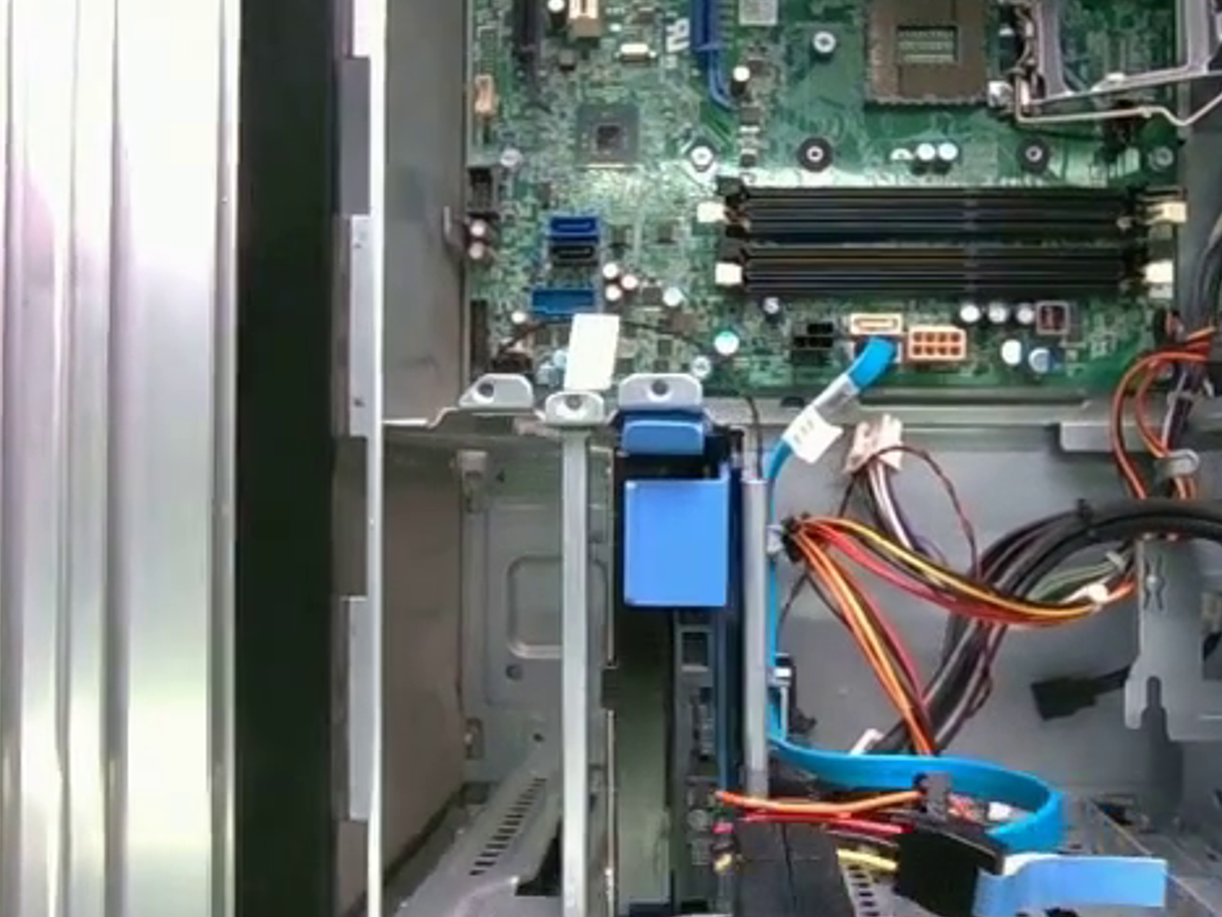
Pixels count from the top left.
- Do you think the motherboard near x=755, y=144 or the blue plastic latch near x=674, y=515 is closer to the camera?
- the blue plastic latch
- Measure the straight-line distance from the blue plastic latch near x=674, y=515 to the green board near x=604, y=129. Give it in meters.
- about 0.193 m
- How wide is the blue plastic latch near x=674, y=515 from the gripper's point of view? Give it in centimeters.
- about 2.2 cm
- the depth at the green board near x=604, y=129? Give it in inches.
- about 14.1 in
